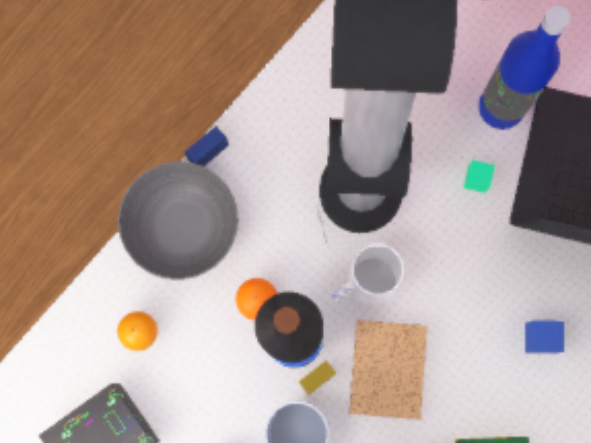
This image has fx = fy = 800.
In this image, is the spot at 478,229 over 2.6 m away from the camera? Write 1 for yes and 0 for no. -> 0
How far do you reckon the spot at 223,211 is from the cube at 544,336, in m? -> Approx. 0.53 m
Compare the depth of the spot at 114,161 and the spot at 561,147; which is closer to the camera? -> The spot at 561,147
the depth at the cube at 544,336, in m? -> Approx. 1.17 m
i need the depth for the spot at 414,332
In m, please. -> Approx. 1.20 m
Report the depth value at the spot at 435,130. In m, please. -> Approx. 1.30 m
Find the distance between the spot at 561,147 and the spot at 435,130. In m, please. -> Approx. 0.20 m
does the spot at 223,211 sit further than 2 m away from the lens
Write 1 for yes and 0 for no. -> 0
